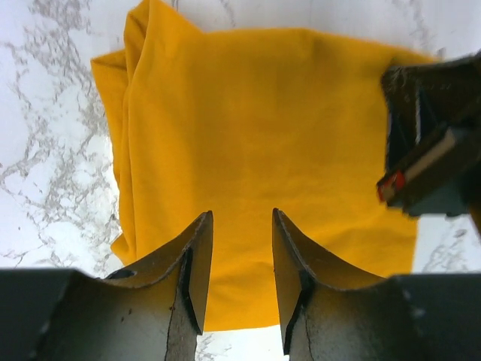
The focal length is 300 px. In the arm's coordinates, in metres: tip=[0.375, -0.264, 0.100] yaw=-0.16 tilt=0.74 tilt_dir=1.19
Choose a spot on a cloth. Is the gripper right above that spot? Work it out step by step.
Cloth: pixel (239, 124)
Going straight down, the gripper lands at: (227, 197)
Error right in the picture ≈ 0.008 m
Error up in the picture ≈ 0.049 m
Picture right, in the arm's axes = (cos(yaw), sin(yaw)) = (cos(-0.16), sin(-0.16)) = (0.987, -0.159)
Picture up, in the arm's axes = (-sin(yaw), cos(yaw)) = (0.159, 0.987)
Move = error right · picture right + error up · picture up = 0.008 · (0.987, -0.159) + 0.049 · (0.159, 0.987) = (0.016, 0.047) m
Goal = tip + move = (0.375, -0.264) + (0.016, 0.047) = (0.391, -0.217) m
Length of the move = √(0.016² + 0.047²) = 0.050 m
Lined up (within 0.02 m)? 0.050 ≥ 0.02, so no
